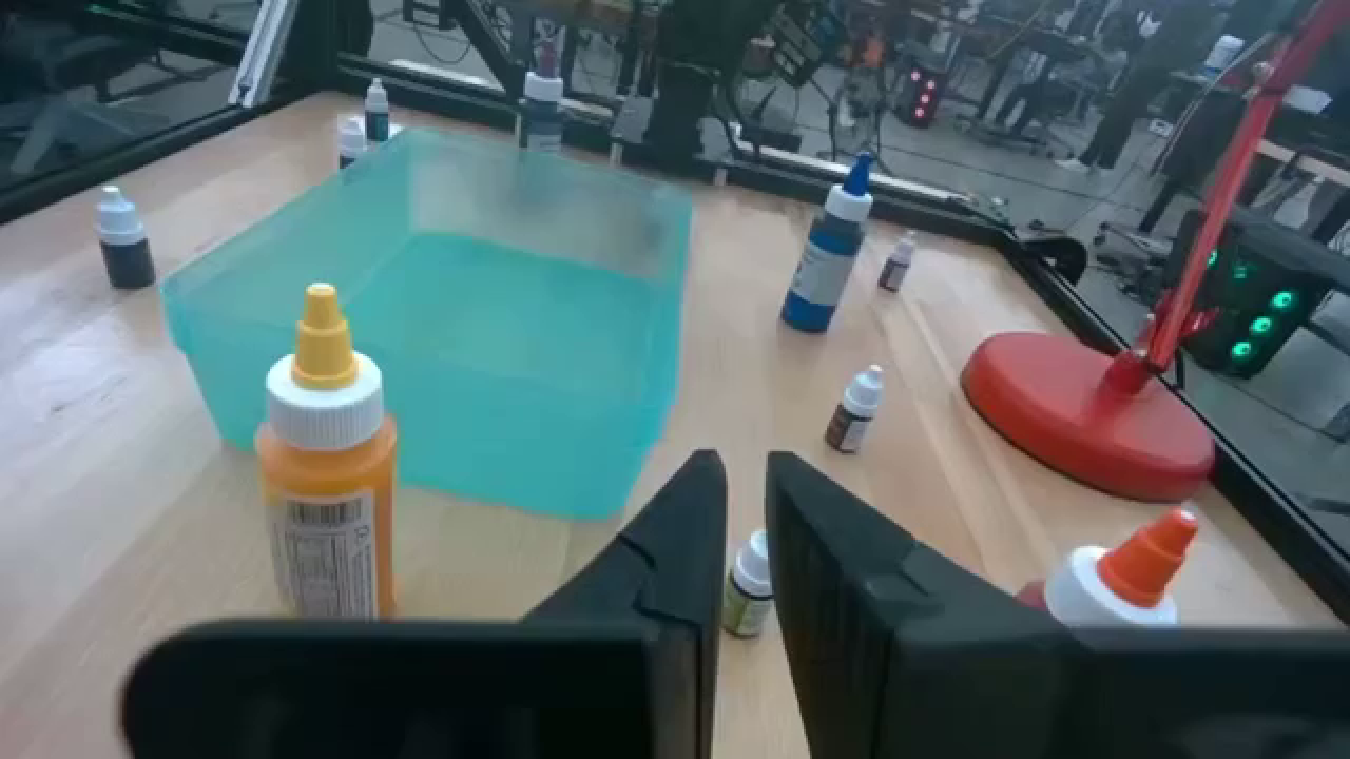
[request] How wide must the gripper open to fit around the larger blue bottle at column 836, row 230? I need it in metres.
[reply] 0.033 m
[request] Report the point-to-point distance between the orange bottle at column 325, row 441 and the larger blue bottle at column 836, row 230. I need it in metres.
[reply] 0.343 m
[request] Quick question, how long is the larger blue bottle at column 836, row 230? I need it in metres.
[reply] 0.121 m
